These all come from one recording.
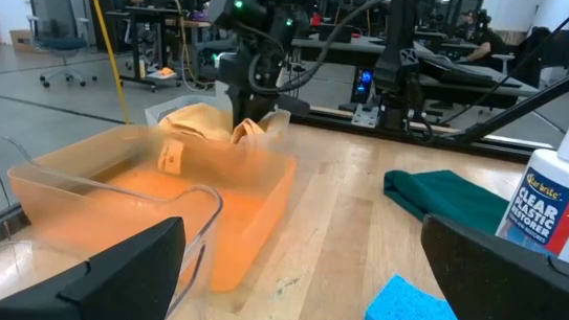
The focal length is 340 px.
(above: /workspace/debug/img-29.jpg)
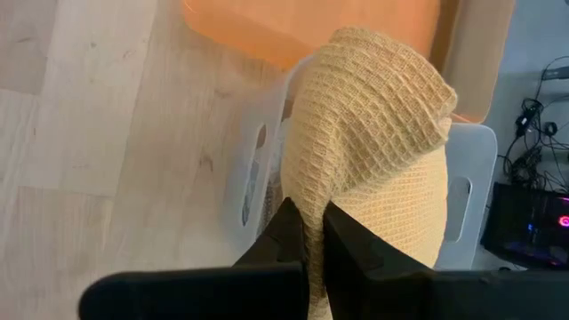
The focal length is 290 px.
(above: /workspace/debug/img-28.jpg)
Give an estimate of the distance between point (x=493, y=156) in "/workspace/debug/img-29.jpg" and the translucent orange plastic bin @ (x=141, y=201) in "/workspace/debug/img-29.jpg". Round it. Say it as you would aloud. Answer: Sixty-eight centimetres.
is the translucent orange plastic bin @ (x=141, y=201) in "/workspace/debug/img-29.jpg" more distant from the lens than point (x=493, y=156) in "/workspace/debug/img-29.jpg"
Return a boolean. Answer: False
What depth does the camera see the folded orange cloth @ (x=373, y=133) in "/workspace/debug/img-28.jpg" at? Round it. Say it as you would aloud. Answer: Nine centimetres.
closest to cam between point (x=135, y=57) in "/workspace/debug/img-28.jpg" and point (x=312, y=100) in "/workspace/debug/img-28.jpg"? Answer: Point (x=312, y=100) in "/workspace/debug/img-28.jpg".
